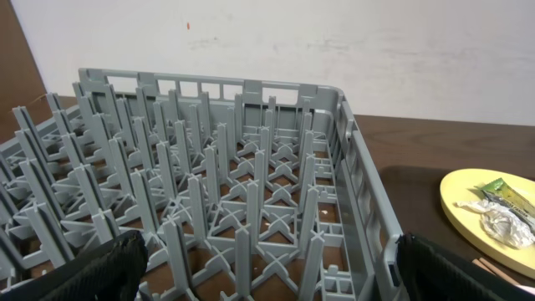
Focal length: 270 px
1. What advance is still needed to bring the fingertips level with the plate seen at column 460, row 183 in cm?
25.4 cm
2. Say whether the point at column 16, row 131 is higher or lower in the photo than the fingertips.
higher
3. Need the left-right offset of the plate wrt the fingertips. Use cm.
27.1 cm to the right
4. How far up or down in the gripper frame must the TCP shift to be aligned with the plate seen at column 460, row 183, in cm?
13.8 cm down
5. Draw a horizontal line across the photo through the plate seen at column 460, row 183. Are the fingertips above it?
no
